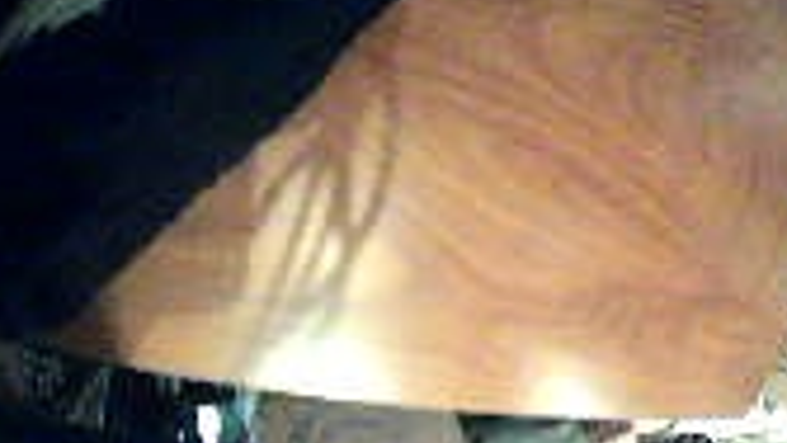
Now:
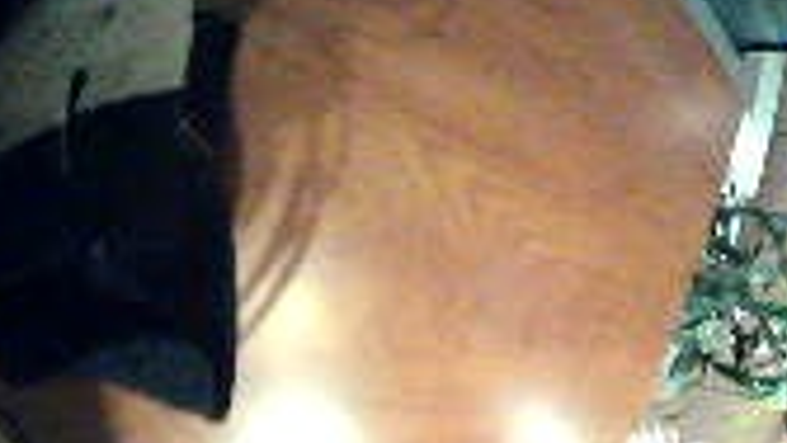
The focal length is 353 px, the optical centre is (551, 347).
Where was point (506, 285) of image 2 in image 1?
[751, 94]
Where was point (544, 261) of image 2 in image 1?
[778, 89]
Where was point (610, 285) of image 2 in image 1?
out of view
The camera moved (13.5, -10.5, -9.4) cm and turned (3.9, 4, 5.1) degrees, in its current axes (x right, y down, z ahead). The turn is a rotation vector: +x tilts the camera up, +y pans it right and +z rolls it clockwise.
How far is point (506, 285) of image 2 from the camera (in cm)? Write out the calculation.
Match in image 1: (751, 94)
Lens distortion: too large to triangulate
Depth ~ 28.4 cm
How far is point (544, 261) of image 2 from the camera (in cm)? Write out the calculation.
Match in image 1: (778, 89)
Lens distortion: too large to triangulate
Depth ~ 30.0 cm
